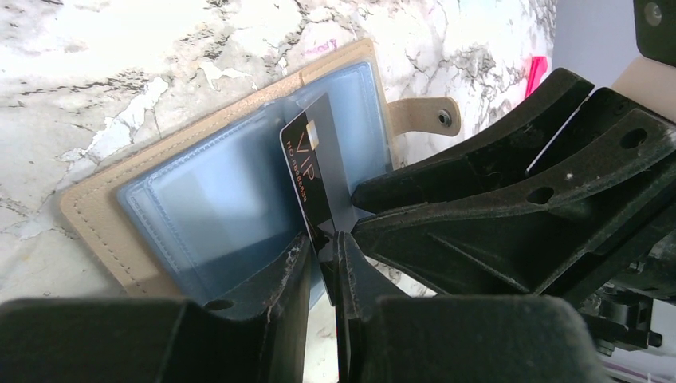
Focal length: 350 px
Query: How far into the scene is the card holder at (210, 207), counting from the camera in inches?
Result: 4.8
Query: how much do we shift the wrist sideways to center the fingers on the card holder at (210, 207)
I need it in inches.
Result: 1.6 left
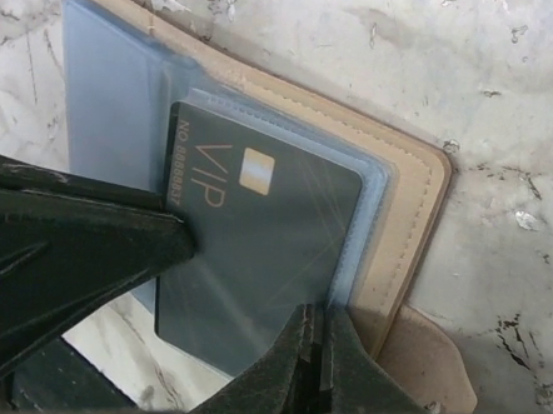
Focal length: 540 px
Query: How far into the scene is the silvery grey credit card at (263, 199), counting from the camera in inches?
Result: 5.8
Query: how much do we shift the wrist sideways to center the fingers on the silvery grey credit card at (263, 199)
I need it in inches.
Result: 0.7 left
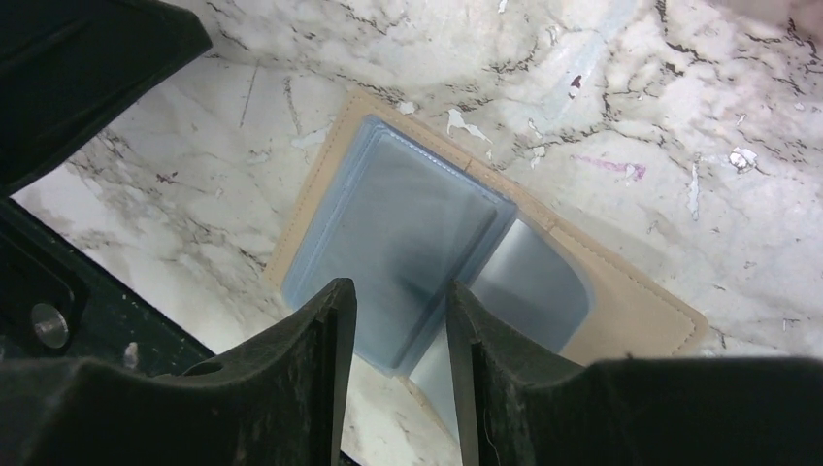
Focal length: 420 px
Query: How far into the scene is the tan card holder at (639, 322), counting from the camera in inches?
Result: 6.4
Query: how much do we shift the wrist sideways to center the fingers on the tan card holder at (639, 322)
I need it in inches.
Result: 3.7 right
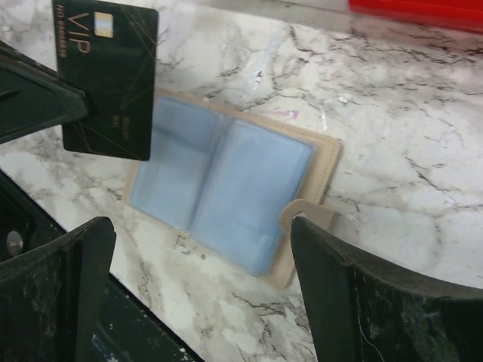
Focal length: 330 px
Query: How far into the scene is the black credit card at (105, 30), counting from the camera in inches?
Result: 6.5
Query: how much do we shift the wrist sideways to center the fingers on the card holder at (235, 162)
I need it in inches.
Result: 0.9 right
